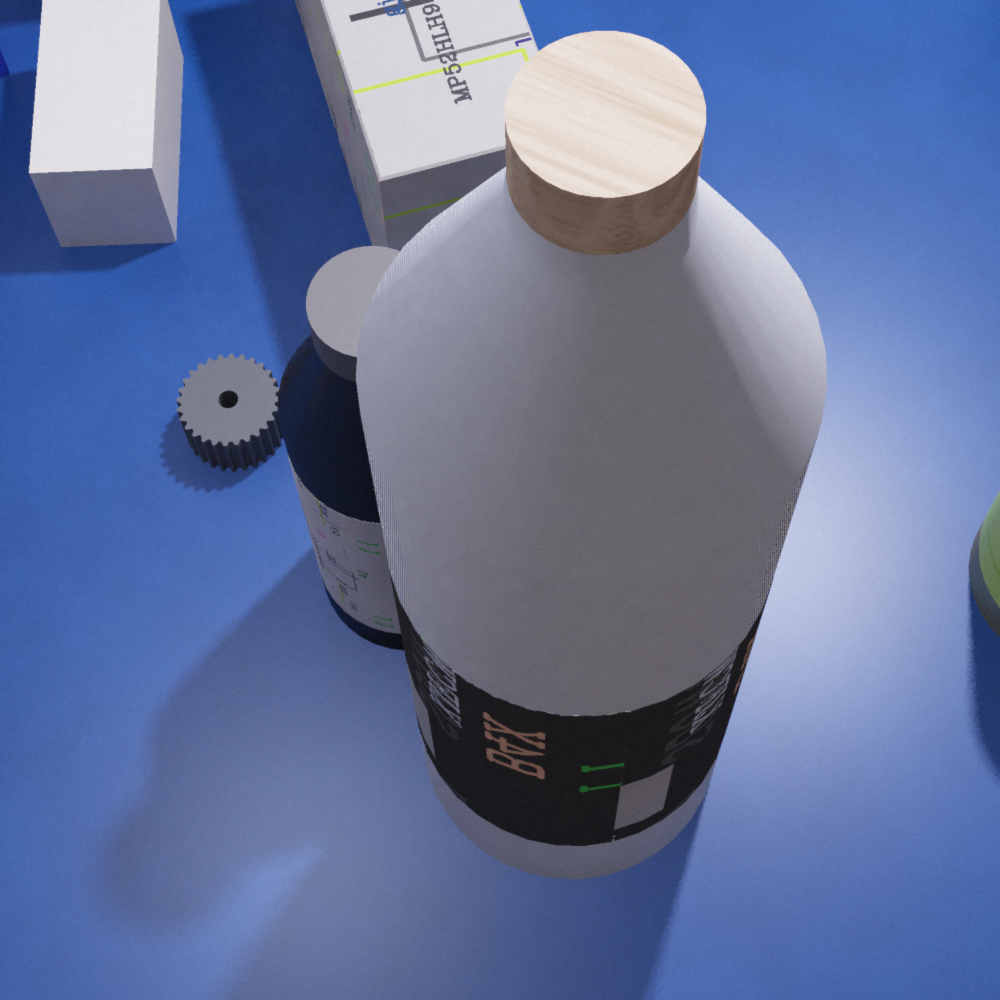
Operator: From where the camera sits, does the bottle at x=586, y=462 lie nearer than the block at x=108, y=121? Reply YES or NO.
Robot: YES
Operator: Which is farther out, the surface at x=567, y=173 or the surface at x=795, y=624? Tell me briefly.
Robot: It's the surface at x=795, y=624.
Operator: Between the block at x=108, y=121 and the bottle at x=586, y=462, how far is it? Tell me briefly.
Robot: I get 33.9 cm.
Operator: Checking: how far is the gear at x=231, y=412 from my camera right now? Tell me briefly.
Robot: 58.8 cm or so.
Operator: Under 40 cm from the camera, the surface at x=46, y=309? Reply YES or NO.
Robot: NO
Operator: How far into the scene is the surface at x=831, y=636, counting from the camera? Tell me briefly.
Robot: I'd say 57.4 cm.
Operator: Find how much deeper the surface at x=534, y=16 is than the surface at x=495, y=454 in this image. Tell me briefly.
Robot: About 35.1 cm.
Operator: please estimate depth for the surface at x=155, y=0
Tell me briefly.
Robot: Maybe 62.3 cm.
